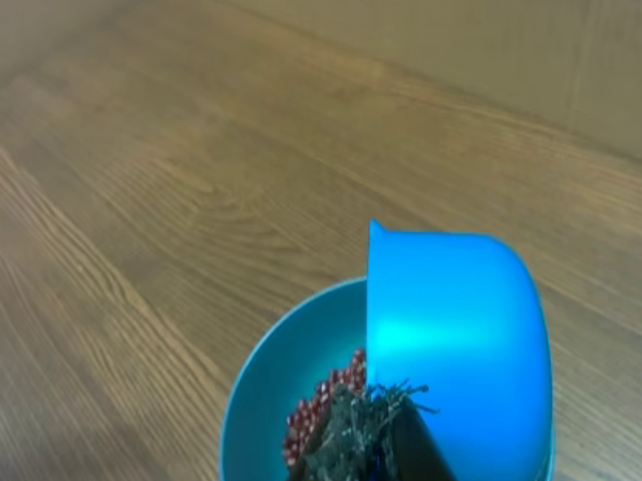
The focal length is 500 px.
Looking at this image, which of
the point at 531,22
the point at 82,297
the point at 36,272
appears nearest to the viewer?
the point at 531,22

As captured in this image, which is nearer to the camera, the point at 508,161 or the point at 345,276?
the point at 345,276

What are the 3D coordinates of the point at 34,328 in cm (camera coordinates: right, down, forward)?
(-25.7, 8.0, 48.9)

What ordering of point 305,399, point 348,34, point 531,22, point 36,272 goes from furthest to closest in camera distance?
1. point 348,34
2. point 36,272
3. point 531,22
4. point 305,399

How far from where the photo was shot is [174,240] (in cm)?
51.1

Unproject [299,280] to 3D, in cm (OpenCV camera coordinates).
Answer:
(-1.7, 3.5, 44.1)

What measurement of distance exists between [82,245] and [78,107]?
262 millimetres

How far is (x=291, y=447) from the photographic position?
301mm

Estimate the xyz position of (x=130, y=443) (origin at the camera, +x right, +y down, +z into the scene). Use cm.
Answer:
(-14.0, 15.1, 39.4)

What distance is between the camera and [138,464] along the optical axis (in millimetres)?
382

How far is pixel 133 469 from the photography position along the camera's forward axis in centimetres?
38.0

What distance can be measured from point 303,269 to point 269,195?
105 mm

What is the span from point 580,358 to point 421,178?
218 mm

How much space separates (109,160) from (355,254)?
0.346 m

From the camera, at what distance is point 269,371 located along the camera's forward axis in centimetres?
30.1

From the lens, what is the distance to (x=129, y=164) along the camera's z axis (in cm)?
60.4

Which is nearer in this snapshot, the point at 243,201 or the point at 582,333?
the point at 582,333

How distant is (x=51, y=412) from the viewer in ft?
1.409

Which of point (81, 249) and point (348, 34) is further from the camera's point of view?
point (348, 34)

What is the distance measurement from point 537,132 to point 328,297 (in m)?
0.302

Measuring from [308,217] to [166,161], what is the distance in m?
0.205

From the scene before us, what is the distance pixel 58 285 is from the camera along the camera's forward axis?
516 millimetres

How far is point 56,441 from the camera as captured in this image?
0.413 meters
